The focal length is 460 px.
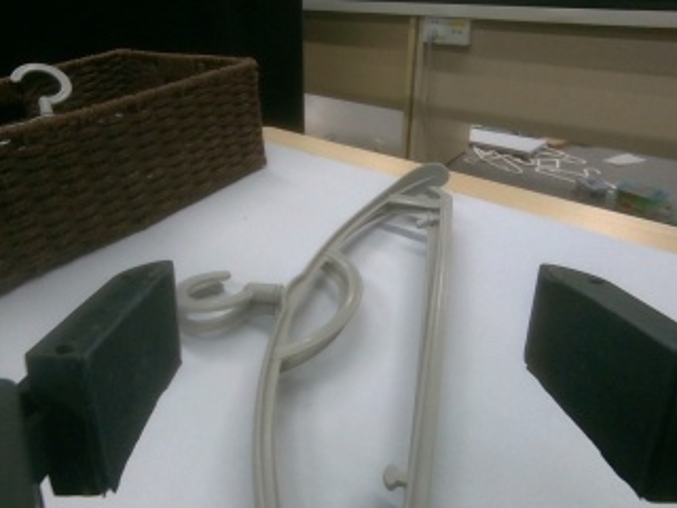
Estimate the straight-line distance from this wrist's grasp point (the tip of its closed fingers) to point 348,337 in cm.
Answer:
20.6

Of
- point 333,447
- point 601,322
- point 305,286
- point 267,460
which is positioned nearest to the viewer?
point 601,322

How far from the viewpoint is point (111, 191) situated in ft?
1.310

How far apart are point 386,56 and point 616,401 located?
190.7 centimetres

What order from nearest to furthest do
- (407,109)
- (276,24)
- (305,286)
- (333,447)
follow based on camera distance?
(333,447) → (305,286) → (276,24) → (407,109)

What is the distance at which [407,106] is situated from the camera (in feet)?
6.040

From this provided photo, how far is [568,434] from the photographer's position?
0.815 ft

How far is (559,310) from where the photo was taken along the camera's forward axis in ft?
0.304

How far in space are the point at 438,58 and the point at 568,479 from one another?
1.690 metres

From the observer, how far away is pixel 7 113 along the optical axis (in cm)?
53.6

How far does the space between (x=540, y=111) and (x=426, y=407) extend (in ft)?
5.170

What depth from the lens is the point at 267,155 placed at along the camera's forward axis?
594 millimetres

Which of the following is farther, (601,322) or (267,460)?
(267,460)

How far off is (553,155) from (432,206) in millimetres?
2147

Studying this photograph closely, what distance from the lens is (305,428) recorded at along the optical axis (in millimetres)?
253

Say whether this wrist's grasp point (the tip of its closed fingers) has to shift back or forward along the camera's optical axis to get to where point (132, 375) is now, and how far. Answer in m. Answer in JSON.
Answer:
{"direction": "back", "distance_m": 0.038}

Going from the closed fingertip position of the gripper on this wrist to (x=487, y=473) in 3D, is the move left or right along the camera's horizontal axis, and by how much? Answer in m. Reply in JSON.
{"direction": "right", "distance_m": 0.072}

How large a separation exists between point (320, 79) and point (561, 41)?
999mm

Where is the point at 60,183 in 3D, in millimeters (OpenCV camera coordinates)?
(-228, -58, 361)

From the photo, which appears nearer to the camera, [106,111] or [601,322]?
[601,322]

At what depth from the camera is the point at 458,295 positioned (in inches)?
13.76

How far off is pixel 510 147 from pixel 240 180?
2097 mm

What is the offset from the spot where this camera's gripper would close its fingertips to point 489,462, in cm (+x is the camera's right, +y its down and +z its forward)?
(7.4, 9.8, 12.3)

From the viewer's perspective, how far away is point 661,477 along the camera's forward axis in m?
0.073

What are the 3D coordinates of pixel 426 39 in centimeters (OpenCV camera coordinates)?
(31.2, -77.0, 166.6)

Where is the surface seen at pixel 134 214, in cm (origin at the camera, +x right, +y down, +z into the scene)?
(-19.4, -3.7, 42.4)
